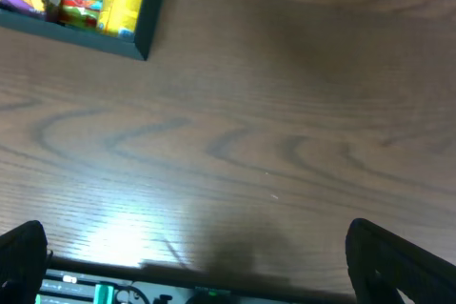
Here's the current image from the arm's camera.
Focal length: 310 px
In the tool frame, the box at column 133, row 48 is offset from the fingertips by 6.9 centimeters to the left, 1.0 centimeters up and 29.5 centimeters forward.
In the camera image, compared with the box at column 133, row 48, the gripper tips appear lower.
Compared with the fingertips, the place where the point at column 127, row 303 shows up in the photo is lower.
